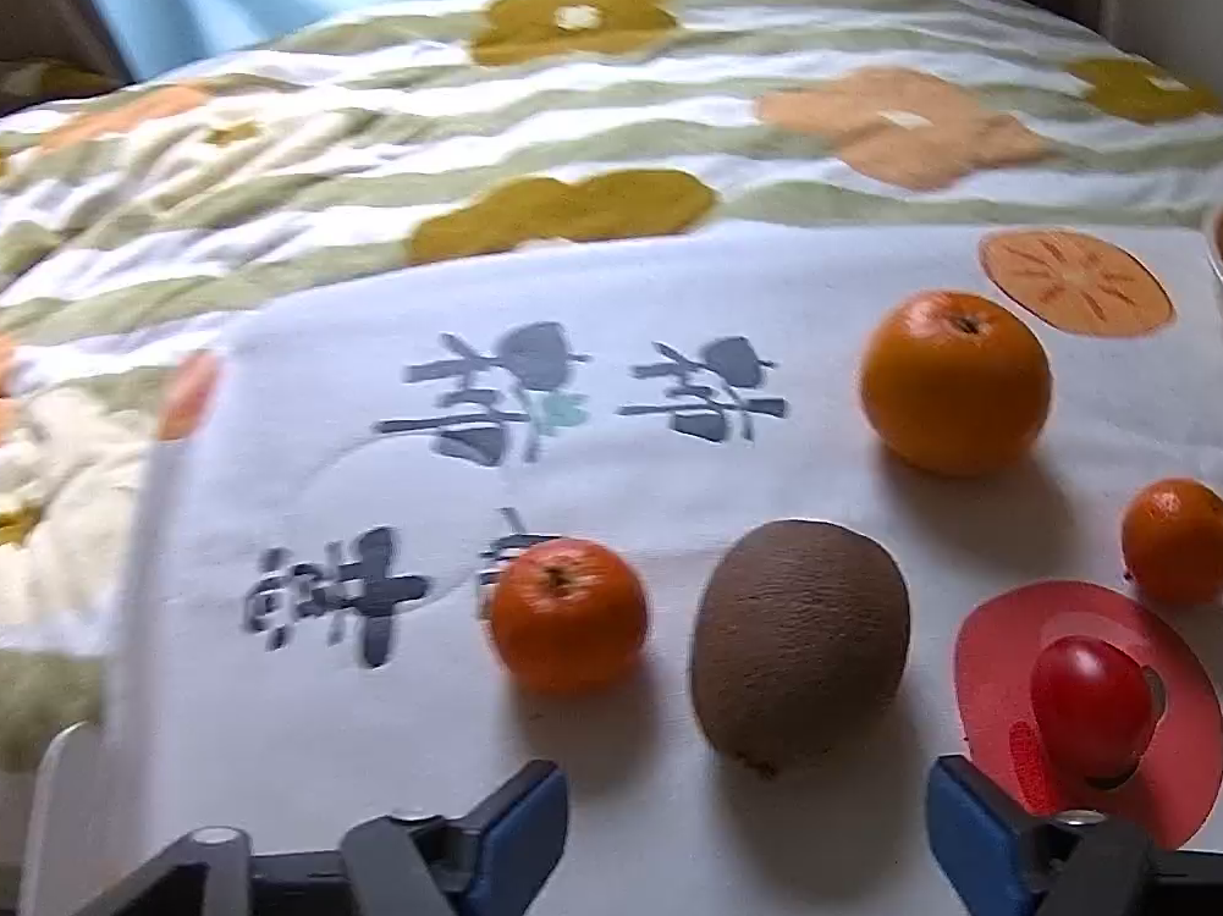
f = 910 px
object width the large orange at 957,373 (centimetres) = 6
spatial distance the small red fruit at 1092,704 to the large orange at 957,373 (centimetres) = 10
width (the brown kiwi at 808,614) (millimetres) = 48
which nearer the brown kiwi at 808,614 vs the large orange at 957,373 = brown kiwi
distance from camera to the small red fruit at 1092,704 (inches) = 8
